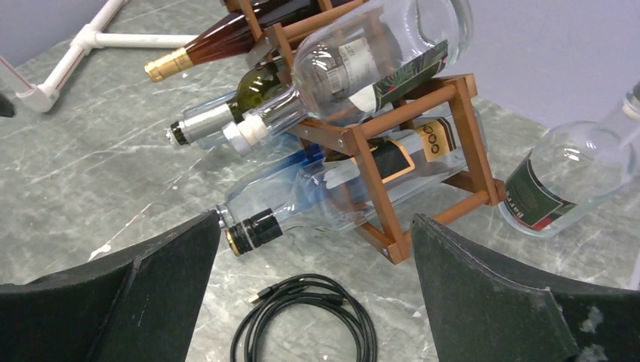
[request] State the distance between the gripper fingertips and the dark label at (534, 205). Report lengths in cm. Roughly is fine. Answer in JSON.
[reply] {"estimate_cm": 35}
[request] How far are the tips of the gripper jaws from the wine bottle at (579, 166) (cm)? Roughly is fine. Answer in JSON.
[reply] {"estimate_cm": 33}
